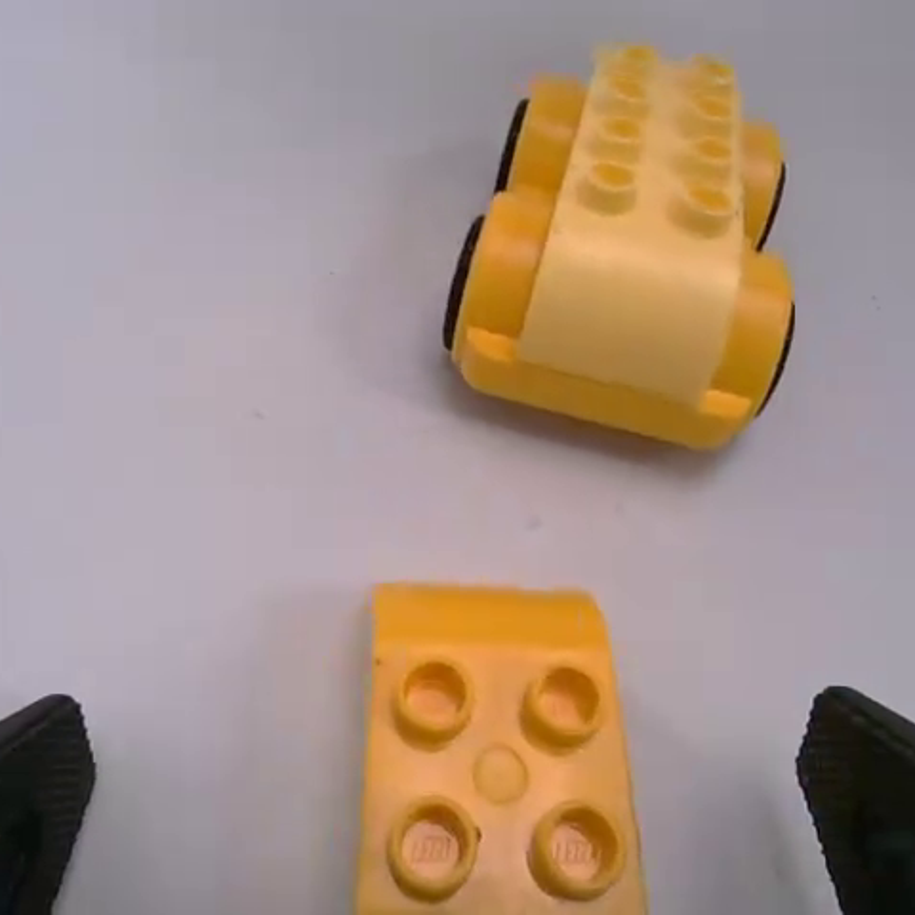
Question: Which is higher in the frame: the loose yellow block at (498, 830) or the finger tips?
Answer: The finger tips are higher in the frame.

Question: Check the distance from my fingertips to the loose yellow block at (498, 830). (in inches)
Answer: I'd put it at 0.6 inches.

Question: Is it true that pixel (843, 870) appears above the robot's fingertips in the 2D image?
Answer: No.

